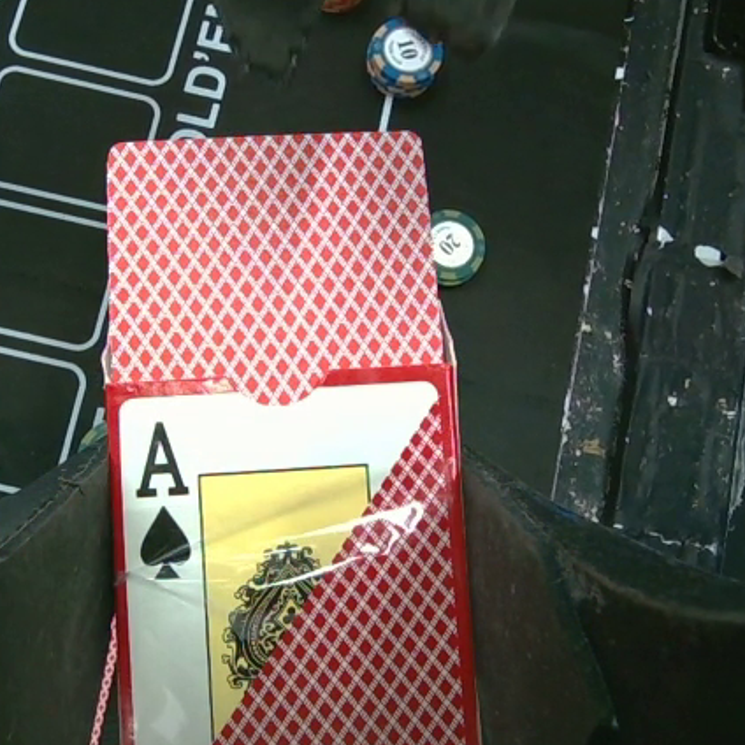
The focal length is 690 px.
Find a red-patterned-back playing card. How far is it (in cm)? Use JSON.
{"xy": [294, 617], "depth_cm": 12.0}
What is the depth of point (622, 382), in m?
0.389
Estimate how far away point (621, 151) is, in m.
0.408
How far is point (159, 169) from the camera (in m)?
0.135
